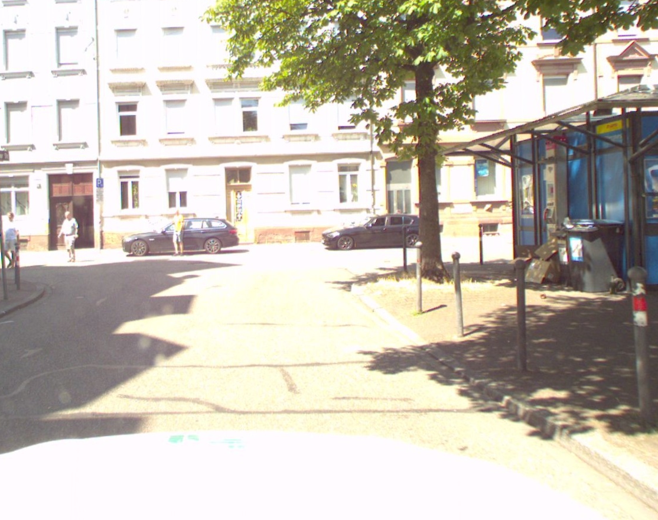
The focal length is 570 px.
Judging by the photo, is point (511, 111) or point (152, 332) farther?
point (511, 111)

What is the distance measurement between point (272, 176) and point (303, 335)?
68.4 feet

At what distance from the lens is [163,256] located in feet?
73.3

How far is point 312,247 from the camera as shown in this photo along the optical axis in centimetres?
2521

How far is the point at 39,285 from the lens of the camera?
40.5 ft

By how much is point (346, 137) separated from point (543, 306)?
20.3m

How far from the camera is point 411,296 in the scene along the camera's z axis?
375 inches

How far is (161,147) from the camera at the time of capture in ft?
87.2

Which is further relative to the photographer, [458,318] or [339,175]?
[339,175]

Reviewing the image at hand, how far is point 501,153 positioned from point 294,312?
301 inches

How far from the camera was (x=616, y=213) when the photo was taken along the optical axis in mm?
10104

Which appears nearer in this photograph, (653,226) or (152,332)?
(152,332)

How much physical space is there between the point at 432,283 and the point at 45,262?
15979mm

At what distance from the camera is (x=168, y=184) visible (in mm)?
26985

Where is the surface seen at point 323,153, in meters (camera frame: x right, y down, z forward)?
(-0.49, -5.07, 28.00)

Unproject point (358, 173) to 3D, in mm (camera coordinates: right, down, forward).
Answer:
(1173, -4186, 28619)

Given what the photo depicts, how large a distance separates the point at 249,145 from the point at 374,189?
6405 mm

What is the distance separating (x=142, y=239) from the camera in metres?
22.2

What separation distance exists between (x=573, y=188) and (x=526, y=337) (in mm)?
4862

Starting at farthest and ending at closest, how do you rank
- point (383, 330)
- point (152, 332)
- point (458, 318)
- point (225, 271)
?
point (225, 271) → point (458, 318) → point (383, 330) → point (152, 332)

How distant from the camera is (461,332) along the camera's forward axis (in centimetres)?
743

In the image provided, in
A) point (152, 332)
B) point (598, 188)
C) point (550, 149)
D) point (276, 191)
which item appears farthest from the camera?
point (276, 191)

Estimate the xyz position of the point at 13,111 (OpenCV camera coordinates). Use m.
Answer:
(-15.59, -7.14, 25.30)
